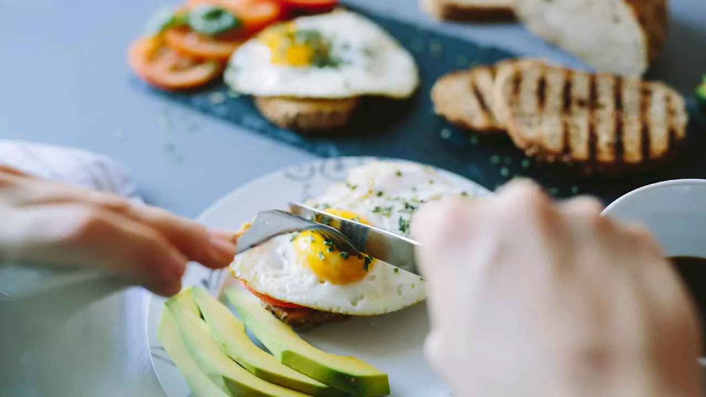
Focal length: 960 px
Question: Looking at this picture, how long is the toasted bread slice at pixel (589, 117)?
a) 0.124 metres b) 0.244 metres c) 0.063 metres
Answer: a) 0.124 metres

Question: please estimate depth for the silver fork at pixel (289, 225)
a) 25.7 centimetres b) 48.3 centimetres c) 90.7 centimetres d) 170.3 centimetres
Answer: b) 48.3 centimetres

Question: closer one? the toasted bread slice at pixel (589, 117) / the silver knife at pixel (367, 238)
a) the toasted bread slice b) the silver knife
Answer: b) the silver knife

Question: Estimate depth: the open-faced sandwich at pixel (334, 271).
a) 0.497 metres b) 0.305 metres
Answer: a) 0.497 metres

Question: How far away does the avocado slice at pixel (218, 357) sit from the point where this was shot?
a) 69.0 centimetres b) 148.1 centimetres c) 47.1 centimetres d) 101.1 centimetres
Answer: c) 47.1 centimetres

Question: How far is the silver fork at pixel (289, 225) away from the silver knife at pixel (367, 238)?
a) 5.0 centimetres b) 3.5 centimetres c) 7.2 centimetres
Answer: a) 5.0 centimetres

